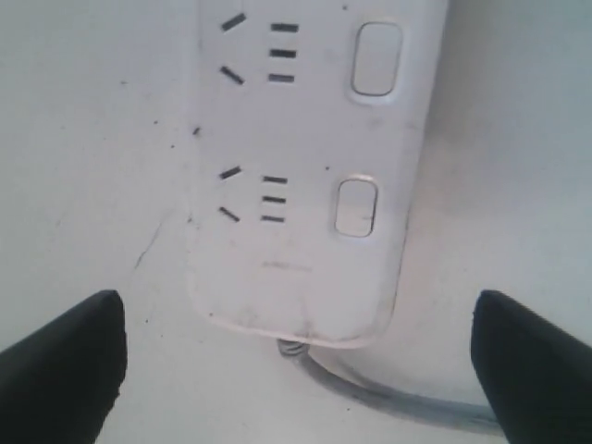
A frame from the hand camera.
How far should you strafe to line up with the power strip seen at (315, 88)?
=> 0.4 cm to the right
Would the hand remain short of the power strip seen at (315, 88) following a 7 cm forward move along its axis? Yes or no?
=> No
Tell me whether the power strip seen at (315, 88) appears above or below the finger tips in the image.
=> Above
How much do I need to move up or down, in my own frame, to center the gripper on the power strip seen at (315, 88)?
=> 5.7 cm up
